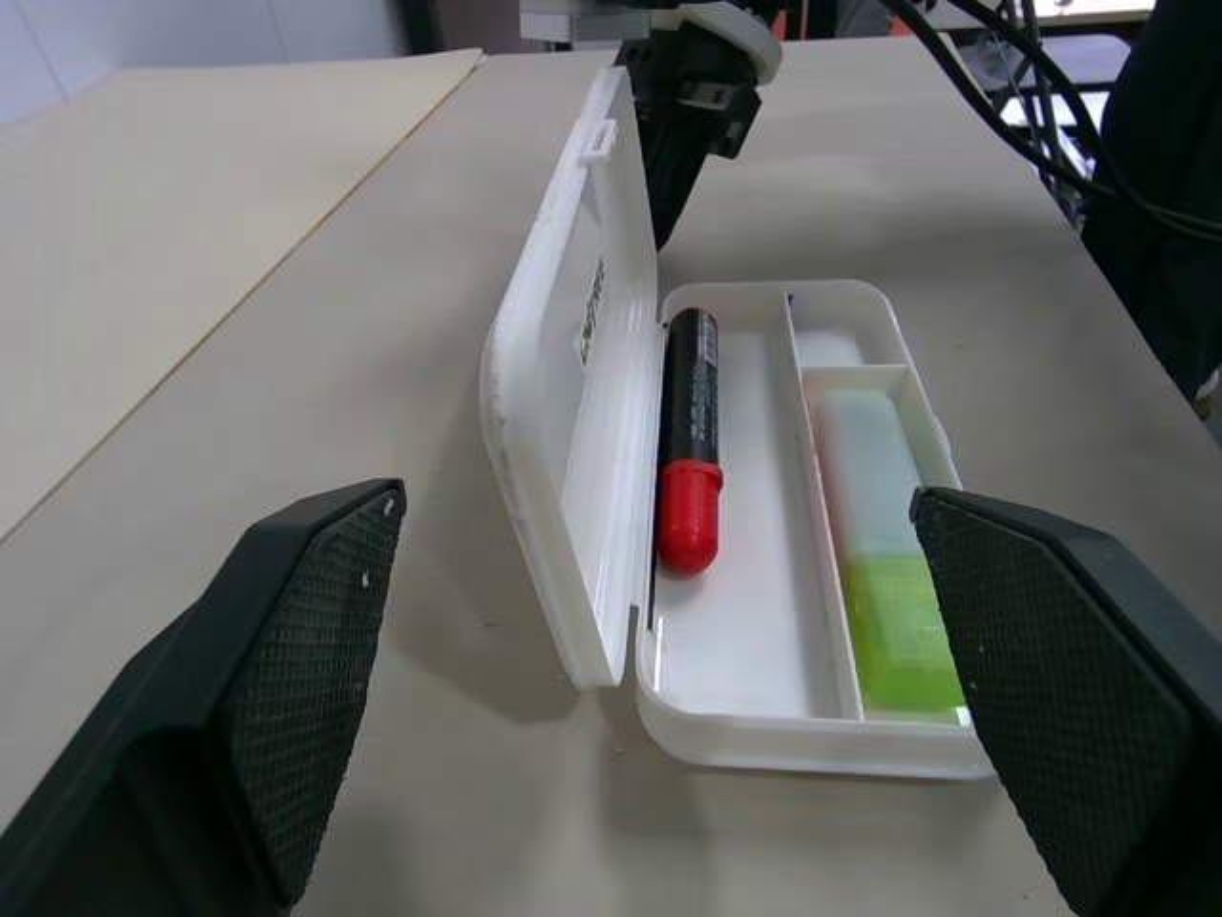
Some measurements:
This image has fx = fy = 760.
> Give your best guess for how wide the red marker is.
1.6 cm
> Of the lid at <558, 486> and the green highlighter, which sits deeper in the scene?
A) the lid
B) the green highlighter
B)
